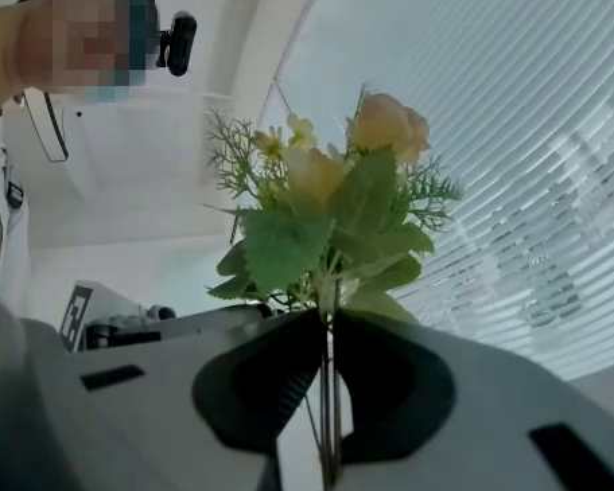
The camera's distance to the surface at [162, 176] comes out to 2.4m.
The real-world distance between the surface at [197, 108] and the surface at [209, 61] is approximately 0.5m.
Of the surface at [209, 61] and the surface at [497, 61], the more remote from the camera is the surface at [209, 61].
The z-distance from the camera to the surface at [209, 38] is 1.2m.
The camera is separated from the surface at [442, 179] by 0.3m.
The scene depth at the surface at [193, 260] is 2.4m.
